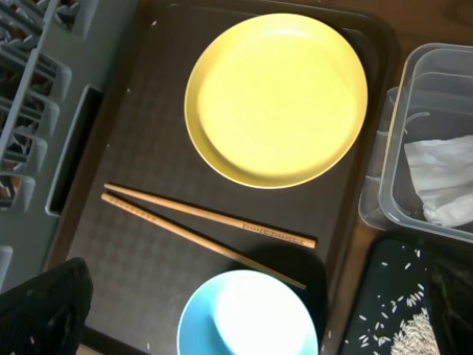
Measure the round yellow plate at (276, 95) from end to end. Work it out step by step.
Physical size ≈ 18.8 cm
Edge pixels: (185, 100), (367, 100)
Size in pixels = 367 - 185 = 182 px
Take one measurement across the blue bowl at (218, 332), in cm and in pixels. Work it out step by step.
Physical size ≈ 11.2 cm
Edge pixels: (183, 312), (307, 312)
Size in pixels = 307 - 183 = 124 px
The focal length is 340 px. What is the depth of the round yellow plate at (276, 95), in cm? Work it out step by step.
Depth = focal length × physical size / size in pixels = 340 × 18.8 / 182 = 35.1 cm
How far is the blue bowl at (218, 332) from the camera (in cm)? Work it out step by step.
Depth = focal length × physical size / size in pixels = 340 × 11.2 / 124 = 30.7 cm
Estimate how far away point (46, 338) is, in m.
0.084
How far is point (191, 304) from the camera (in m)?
0.303
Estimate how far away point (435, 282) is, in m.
0.086
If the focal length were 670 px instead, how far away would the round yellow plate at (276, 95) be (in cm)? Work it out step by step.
Depth = focal length × physical size / size in pixels = 670 × 18.8 / 182 = 69.2 cm
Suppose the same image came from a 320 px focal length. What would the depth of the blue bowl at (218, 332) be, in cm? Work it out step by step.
Depth = focal length × physical size / size in pixels = 320 × 11.2 / 124 = 28.9 cm
